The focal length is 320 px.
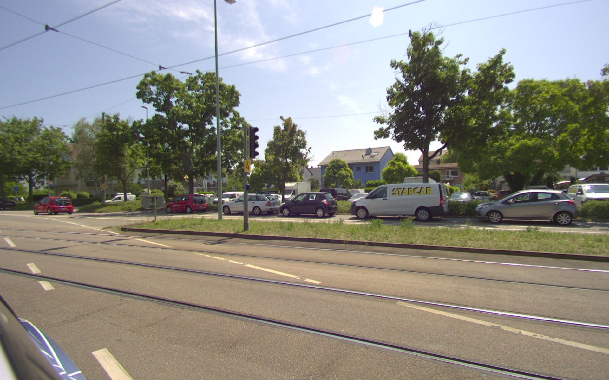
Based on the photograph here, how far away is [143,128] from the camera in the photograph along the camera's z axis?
83.5ft

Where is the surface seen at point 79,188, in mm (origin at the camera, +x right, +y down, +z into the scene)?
(-35190, -116, 50473)

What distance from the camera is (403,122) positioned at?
17.6 metres

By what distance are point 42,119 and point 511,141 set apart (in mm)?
58651

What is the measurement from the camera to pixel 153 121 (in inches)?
996

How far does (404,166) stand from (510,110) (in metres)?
13.0

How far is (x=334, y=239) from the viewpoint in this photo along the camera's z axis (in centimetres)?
911

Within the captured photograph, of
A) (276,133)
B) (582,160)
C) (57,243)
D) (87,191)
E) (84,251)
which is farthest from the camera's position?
(87,191)

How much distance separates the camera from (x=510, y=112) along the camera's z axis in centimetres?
3574

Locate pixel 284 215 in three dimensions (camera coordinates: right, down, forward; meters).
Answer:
(-0.94, 1.62, 20.06)

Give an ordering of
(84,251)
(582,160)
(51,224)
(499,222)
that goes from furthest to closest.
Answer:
(582,160)
(51,224)
(499,222)
(84,251)

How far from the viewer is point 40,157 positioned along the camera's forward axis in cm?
4366

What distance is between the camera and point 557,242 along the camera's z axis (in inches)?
292

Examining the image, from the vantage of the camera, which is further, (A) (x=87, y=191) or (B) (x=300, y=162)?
(A) (x=87, y=191)

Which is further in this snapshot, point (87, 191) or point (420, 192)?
point (87, 191)

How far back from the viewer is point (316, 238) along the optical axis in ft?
30.2

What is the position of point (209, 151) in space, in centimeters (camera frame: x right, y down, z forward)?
(-838, -338, 2937)

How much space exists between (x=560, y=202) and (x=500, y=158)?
21320 mm

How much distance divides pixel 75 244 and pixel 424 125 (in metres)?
17.1

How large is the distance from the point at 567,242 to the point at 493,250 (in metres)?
1.77

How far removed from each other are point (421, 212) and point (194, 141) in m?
20.4

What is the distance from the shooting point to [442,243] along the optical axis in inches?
313

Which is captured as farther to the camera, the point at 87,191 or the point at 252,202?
the point at 87,191
